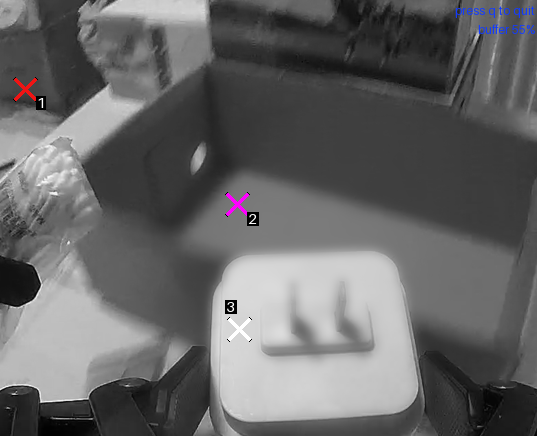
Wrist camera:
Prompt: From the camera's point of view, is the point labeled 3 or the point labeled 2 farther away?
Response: point labeled 2

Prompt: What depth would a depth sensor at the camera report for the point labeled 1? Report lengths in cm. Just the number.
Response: 132.1

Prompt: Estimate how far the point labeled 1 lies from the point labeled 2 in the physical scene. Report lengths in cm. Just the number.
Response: 108.5

